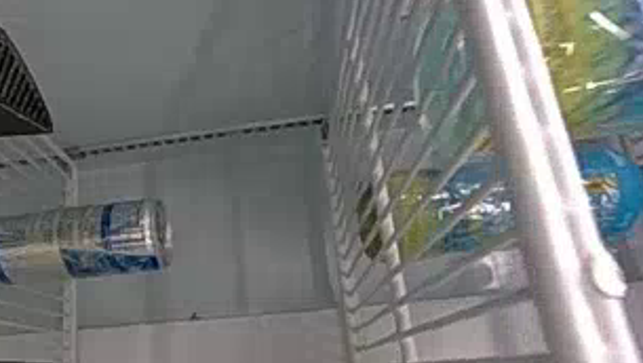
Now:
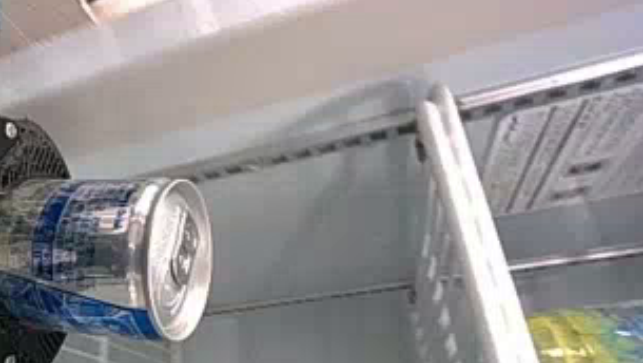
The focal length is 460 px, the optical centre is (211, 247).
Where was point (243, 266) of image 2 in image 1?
[152, 66]
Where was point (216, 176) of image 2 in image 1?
out of view
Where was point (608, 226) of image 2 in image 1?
hidden
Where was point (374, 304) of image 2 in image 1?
[286, 144]
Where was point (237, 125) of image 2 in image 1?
out of view
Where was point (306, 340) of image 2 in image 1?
[215, 181]
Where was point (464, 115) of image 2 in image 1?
out of view
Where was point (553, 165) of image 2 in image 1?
out of view
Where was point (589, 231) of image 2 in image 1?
hidden
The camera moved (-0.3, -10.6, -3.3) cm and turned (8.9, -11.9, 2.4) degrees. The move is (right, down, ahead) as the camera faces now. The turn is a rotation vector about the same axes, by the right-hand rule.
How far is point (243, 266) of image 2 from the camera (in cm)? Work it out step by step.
Same point in image 1: (152, 66)
Lens distortion: small
Without the rotation = (152, 66) rotated by (-8.9, 11.9, -2.4) degrees = (243, 146)
Parallax in y = 146 - 266 = -120 px
Pixels from centre = 146 - 247 = -101 px
Depth = (focal length * move down - pixels from centre * move ahead) / parallax = (460 * (-10.6) - (-101) * (-3.3)) / (-120) = (-4876 - 333.3) / (-120) = -5209.3 / (-120) = 43.4 cm
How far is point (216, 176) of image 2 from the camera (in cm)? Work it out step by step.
Same point in image 1: out of view, so can't triangulate
Estimated depth ≈ 28.7 cm
